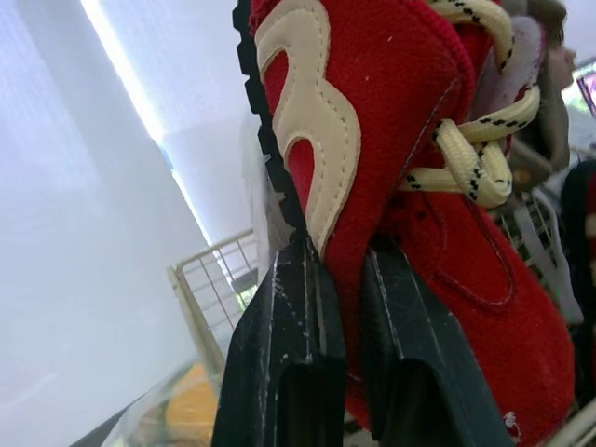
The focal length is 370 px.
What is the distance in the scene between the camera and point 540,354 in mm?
94

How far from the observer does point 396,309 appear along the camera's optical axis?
0.064 m

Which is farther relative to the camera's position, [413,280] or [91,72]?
[91,72]

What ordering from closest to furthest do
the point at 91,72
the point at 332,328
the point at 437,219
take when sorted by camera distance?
the point at 332,328
the point at 437,219
the point at 91,72

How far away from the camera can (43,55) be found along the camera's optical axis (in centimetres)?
52.5

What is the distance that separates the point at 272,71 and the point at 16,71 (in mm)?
595

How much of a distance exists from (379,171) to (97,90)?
623 millimetres

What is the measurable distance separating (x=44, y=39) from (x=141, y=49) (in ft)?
0.433

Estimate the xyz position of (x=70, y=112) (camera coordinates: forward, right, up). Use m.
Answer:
(0.539, -0.343, 0.163)

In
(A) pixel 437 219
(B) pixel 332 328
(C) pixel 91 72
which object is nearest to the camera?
(B) pixel 332 328

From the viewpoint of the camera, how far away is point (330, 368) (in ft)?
0.199

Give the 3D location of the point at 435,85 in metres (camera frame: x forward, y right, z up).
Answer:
(0.065, 0.024, 0.024)

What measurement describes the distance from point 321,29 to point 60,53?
2.029 feet

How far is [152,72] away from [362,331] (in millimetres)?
646

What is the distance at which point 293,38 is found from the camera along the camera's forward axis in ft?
0.287

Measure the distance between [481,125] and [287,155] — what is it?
0.043 meters

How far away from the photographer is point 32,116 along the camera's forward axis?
50.8 cm

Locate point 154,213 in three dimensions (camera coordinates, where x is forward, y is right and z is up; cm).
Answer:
(59.1, -23.7, 1.3)

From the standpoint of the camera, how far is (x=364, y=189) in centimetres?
7.2

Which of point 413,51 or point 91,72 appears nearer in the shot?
point 413,51

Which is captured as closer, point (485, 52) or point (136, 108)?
point (485, 52)

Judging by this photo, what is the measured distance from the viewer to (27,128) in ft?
1.650

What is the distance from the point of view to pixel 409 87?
0.066 meters
